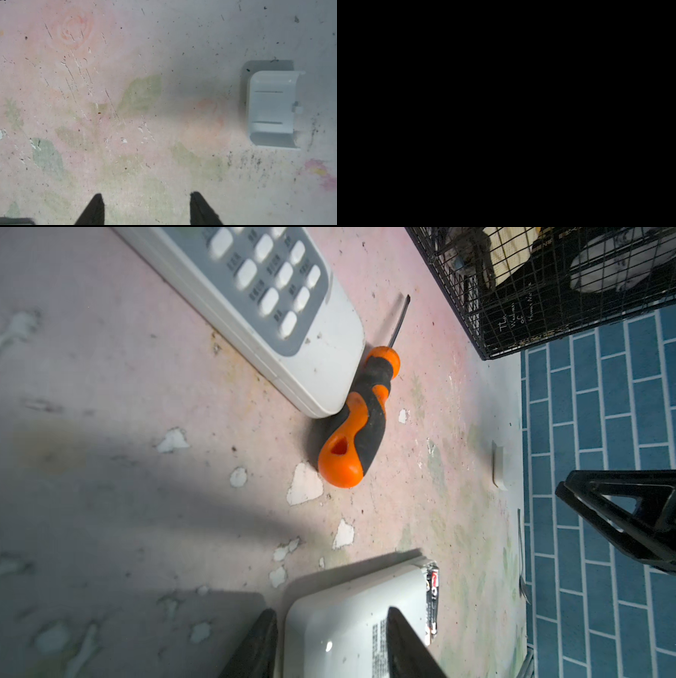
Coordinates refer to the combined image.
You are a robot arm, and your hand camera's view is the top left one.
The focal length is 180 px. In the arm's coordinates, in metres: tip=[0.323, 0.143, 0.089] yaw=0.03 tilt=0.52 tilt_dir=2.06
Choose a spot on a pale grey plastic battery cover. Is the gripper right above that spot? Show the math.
Pale grey plastic battery cover: pixel (271, 109)
Spot straight below the gripper: (163, 155)
Offset right in the picture ≈ 0.086 m
Offset up in the picture ≈ 0.040 m
Picture right, in the arm's axes = (cos(yaw), sin(yaw)) = (cos(0.03), sin(0.03)) = (1.000, 0.030)
Picture up, in the arm's axes = (-sin(yaw), cos(yaw)) = (-0.030, 1.000)
Move = offset right × picture right + offset up × picture up = 0.086 × (1.000, 0.030) + 0.040 × (-0.030, 1.000) = (0.085, 0.043) m
Goal = tip + move = (0.323, 0.143) + (0.085, 0.043) = (0.408, 0.186) m
Length of the move = √(0.085² + 0.043²) = 0.095 m
Lined up (within 0.02 m)? 0.095 ≥ 0.02, so no
